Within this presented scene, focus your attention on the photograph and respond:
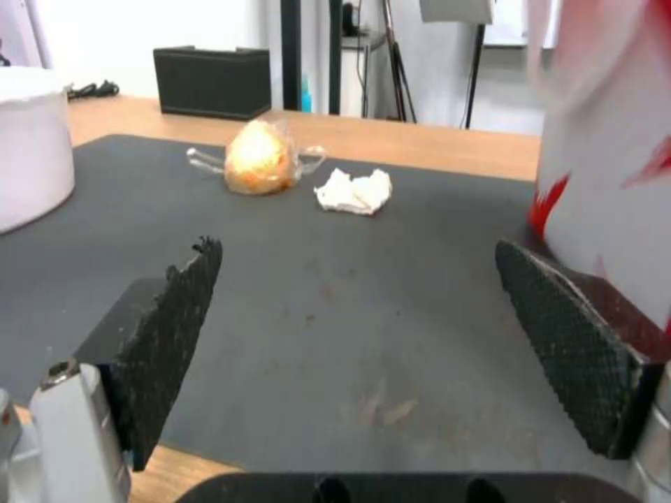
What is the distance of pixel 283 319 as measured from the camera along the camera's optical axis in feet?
0.836

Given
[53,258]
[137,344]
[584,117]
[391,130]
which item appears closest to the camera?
[137,344]

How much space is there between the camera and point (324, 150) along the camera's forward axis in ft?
1.694

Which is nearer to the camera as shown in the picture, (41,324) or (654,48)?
(654,48)

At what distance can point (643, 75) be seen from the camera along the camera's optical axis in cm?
16.1

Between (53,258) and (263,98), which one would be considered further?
(263,98)

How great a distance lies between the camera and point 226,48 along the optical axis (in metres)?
0.775

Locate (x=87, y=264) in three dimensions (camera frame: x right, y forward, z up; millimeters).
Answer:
(-222, 301, -10)

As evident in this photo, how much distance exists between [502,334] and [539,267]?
159mm

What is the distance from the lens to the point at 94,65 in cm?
86.2

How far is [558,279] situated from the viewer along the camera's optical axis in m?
0.098

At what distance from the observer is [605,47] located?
0.174m

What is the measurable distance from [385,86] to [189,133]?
7.565 ft

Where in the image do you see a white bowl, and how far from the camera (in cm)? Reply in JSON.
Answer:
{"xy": [29, 146], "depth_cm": 31.7}

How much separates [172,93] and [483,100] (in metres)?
2.585

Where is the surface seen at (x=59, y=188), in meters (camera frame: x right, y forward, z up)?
(-0.297, 0.363, 0.049)

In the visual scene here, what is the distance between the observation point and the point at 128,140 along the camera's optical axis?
0.563 metres

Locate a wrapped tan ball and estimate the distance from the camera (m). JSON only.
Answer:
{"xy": [260, 165], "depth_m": 0.393}

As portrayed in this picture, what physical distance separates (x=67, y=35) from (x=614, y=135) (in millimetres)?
1123
